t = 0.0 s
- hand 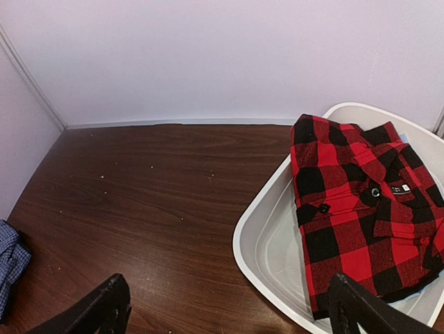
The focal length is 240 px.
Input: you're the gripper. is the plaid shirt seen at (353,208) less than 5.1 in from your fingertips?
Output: No.
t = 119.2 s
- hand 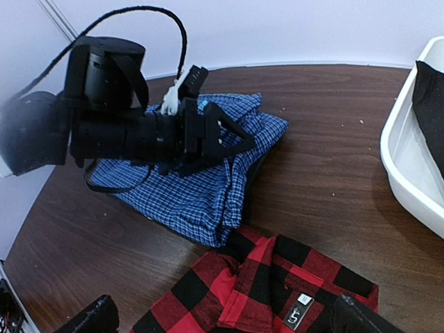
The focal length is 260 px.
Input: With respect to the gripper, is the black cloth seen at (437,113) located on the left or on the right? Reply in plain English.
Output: My answer: right.
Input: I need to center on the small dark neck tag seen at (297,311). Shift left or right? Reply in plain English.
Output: Right!
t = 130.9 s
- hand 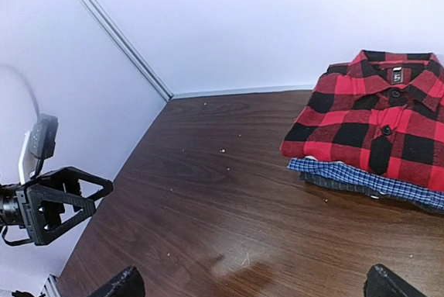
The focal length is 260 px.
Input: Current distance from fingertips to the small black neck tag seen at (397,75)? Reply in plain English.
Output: My estimate: 14.5 in.
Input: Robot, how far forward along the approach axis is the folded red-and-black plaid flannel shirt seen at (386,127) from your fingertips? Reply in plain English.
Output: About 8.1 in.
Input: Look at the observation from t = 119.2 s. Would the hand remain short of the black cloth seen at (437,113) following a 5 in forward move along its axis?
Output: Yes.
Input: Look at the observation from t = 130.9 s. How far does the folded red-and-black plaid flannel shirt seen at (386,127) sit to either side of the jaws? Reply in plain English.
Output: 6.2 in to the right, roughly.
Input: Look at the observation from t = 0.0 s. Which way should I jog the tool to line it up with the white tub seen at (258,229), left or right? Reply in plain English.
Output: It's right for the white tub seen at (258,229).
